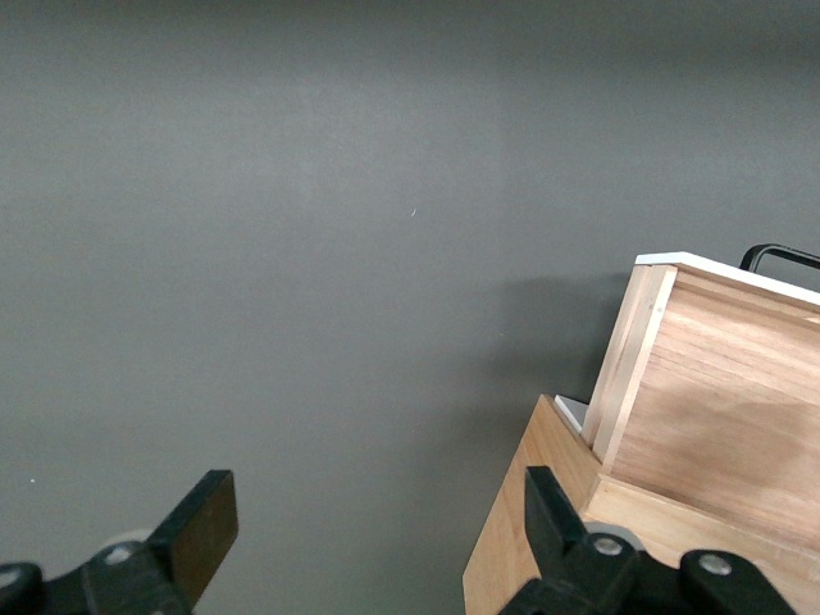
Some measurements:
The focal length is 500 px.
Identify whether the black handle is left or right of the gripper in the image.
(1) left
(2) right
2
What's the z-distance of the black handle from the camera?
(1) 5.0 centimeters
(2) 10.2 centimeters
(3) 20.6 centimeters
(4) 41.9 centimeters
4
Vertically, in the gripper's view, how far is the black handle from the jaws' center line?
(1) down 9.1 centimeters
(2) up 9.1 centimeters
2
